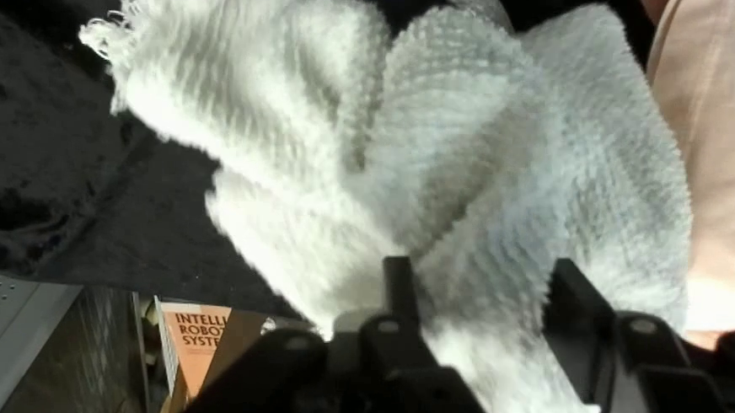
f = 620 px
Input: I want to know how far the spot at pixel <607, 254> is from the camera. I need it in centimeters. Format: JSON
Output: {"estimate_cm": 16.4}
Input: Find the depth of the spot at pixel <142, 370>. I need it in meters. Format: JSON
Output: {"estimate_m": 1.789}
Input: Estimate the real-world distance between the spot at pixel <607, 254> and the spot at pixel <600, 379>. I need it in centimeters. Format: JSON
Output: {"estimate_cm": 4.2}
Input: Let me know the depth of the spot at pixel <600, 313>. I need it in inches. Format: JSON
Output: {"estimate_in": 5.3}
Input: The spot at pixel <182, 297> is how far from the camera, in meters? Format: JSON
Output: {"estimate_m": 0.412}
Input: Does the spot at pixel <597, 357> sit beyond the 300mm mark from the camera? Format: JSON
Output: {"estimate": false}
